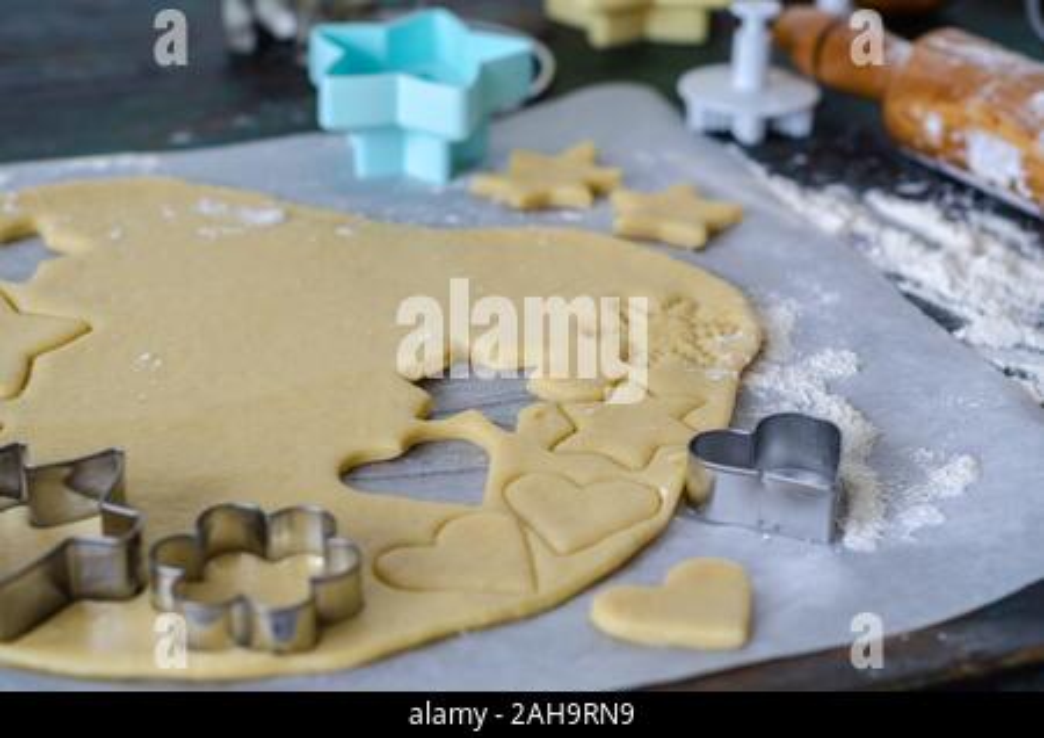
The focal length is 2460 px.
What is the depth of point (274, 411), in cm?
64.5
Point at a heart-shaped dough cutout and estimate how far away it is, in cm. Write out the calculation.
Pixel: (683, 609)
Edges: (592, 618), (750, 599)
Span in pixels = √((750 − 592)² + (618 − 599)²) = 159 px
Actual span ≈ 3.7 cm
Depth = focal length × actual span / span in pixels = 2460 × 3.7 / 159 = 57.2 cm
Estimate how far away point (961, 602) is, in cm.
57.7
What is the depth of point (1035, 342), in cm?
70.2
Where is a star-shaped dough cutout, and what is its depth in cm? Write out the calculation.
Pixel: (548, 179)
Edges: (472, 186), (620, 172)
Span in pixels = √((620 − 472)² + (186 − 172)²) = 149 px
Actual span ≈ 4.8 cm
Depth = focal length × actual span / span in pixels = 2460 × 4.8 / 149 = 79.2 cm
